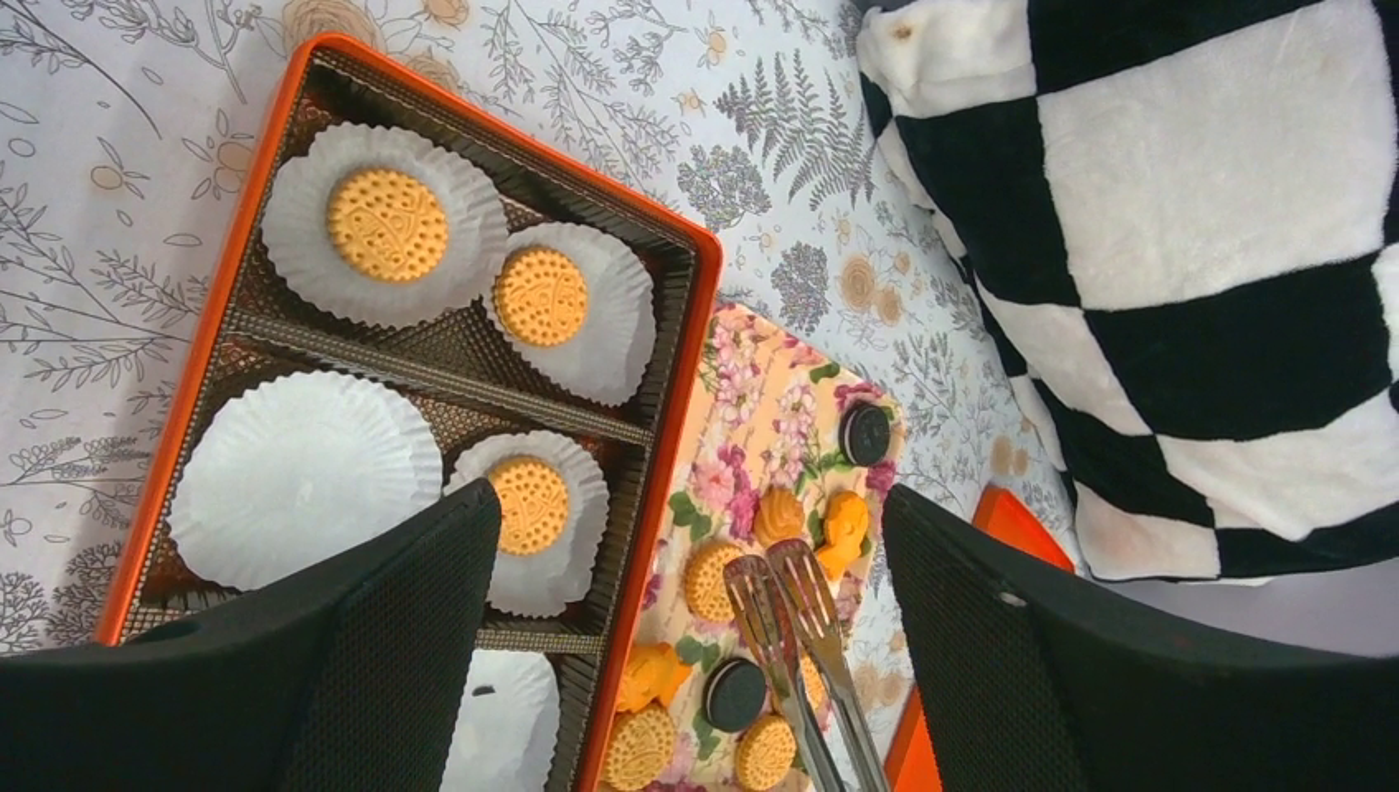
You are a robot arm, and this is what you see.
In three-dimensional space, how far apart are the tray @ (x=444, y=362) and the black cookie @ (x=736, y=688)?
26.8 centimeters
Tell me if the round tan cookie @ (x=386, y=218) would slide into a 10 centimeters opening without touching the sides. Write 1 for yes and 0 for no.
1
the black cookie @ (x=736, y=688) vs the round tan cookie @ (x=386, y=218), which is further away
The black cookie
